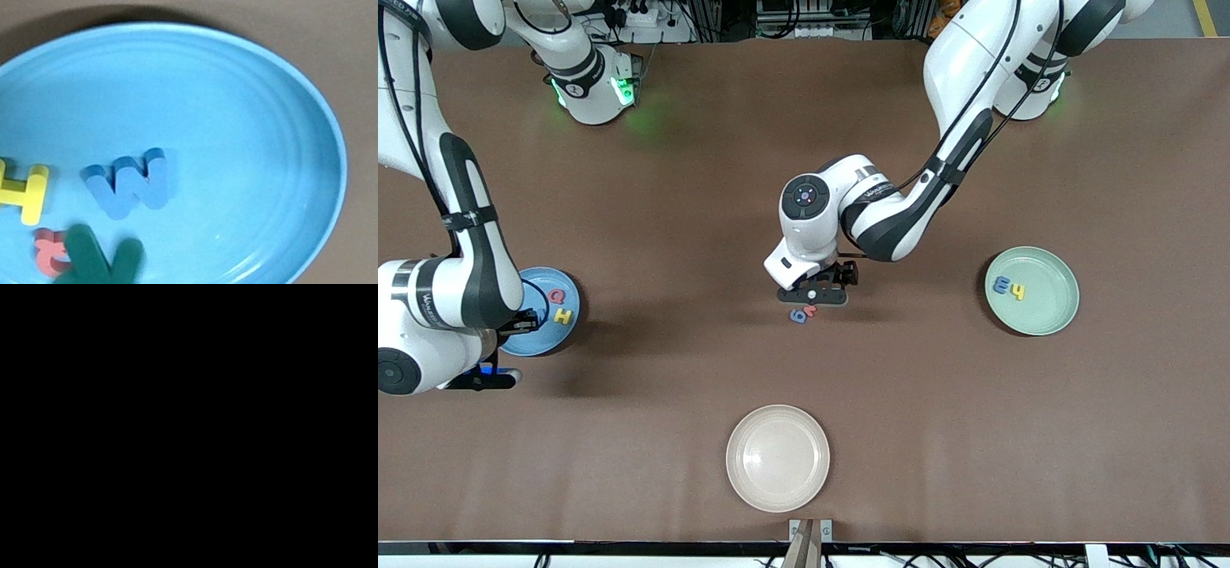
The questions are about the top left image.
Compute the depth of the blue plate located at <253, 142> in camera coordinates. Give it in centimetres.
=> around 24.0 centimetres
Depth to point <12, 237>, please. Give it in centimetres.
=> around 24.3 centimetres
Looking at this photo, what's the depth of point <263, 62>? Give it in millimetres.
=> around 203 millimetres
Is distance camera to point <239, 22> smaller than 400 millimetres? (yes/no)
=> yes
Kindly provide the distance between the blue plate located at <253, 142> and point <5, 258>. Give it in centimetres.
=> around 13.6 centimetres
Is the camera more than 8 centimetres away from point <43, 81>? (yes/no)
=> yes
